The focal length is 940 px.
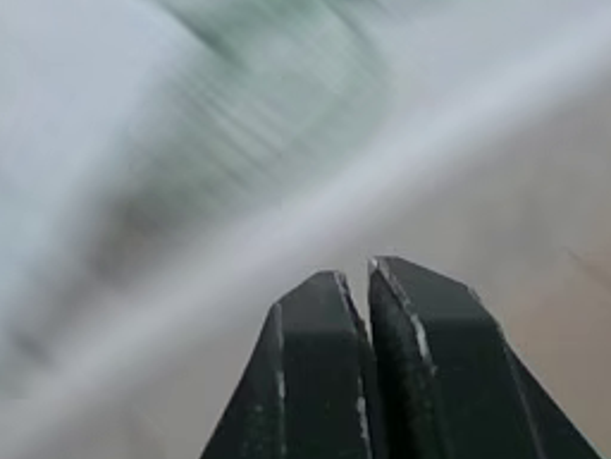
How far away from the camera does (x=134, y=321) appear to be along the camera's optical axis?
0.550 ft

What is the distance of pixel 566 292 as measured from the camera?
28.7 centimetres

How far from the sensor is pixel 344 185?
0.205 meters

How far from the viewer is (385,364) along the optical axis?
0.266 ft

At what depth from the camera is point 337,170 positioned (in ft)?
0.681

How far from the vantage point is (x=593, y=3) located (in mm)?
257

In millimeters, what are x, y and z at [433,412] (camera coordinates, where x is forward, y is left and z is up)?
(68, -9, -13)

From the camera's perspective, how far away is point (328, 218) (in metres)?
0.196

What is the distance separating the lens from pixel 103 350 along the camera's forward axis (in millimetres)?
162

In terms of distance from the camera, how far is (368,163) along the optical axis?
0.686 feet
